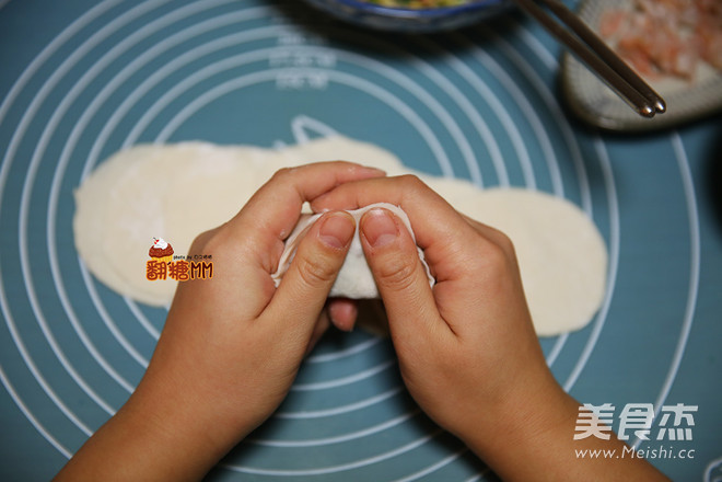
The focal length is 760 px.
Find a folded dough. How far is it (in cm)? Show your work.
Location: (354, 257)
Endpoints: (278, 262), (422, 255)
Size in pixels = √((422 - 278)² + (262 - 255)²) = 144 px
True size ≈ 7.0 cm
Distance from the camera = focal length × true size / size in pixels = 760 × 7.0 / 144 = 36.9 cm
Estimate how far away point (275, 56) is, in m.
0.480
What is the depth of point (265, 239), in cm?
36.4
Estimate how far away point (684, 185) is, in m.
0.461
